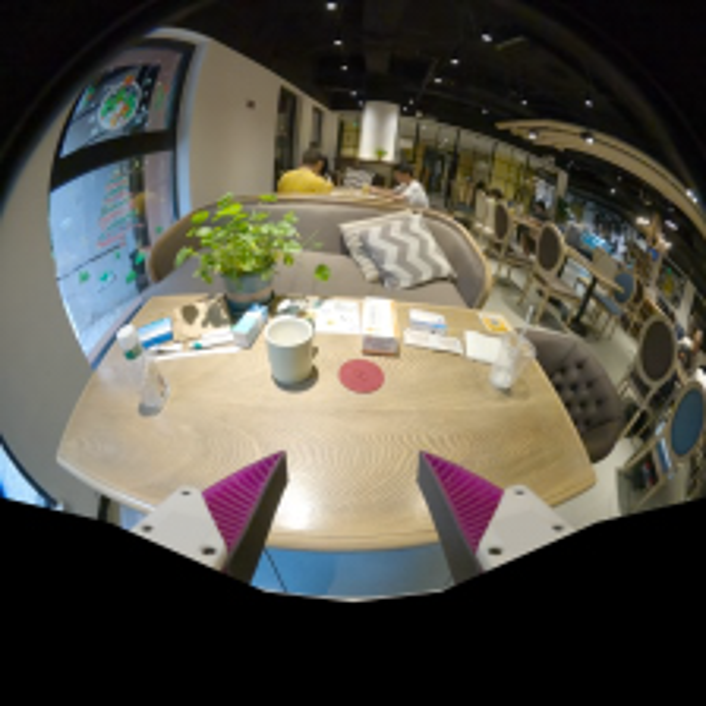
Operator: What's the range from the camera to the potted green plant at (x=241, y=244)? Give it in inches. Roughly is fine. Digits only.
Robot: 22
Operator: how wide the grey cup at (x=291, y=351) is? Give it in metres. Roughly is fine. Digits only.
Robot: 0.08
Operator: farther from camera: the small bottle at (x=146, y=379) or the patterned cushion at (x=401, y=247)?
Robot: patterned cushion
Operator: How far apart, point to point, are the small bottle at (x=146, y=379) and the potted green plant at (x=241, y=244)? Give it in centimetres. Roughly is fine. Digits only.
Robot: 36
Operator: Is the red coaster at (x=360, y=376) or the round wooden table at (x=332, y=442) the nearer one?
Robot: round wooden table
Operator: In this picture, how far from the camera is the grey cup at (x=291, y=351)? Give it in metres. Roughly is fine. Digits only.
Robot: 0.45
